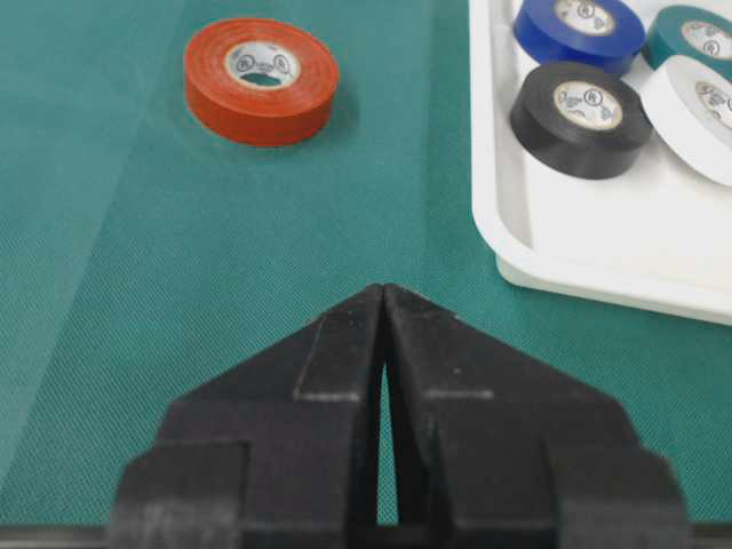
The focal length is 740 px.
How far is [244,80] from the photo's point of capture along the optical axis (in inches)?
13.22

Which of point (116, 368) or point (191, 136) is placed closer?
point (116, 368)

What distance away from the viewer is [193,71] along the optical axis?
333 millimetres

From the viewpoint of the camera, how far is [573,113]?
1.154ft

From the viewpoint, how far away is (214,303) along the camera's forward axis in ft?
0.938

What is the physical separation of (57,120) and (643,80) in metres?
0.300

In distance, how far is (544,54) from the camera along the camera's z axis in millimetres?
389

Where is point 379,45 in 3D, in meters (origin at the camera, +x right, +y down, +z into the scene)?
(0.009, -0.128, 0.394)

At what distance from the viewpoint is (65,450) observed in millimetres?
245

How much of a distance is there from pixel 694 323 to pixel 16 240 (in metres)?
0.276

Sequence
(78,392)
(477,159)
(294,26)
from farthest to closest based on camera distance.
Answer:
1. (294,26)
2. (477,159)
3. (78,392)

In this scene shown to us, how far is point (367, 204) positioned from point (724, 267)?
6.27 inches

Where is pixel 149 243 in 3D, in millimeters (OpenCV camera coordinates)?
(-86, -17, 300)

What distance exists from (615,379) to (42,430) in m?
0.208

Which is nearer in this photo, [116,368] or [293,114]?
[116,368]

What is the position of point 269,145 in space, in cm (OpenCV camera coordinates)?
(-4.2, -6.4, 33.9)

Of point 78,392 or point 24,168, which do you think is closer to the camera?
point 78,392

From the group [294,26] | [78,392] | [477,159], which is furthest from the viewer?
[294,26]

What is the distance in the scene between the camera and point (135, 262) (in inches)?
11.56

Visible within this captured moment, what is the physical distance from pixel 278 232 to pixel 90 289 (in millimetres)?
77

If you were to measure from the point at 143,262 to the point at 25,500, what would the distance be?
3.91 inches

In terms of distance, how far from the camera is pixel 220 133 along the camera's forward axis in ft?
1.111

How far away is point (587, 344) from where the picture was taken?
0.964ft
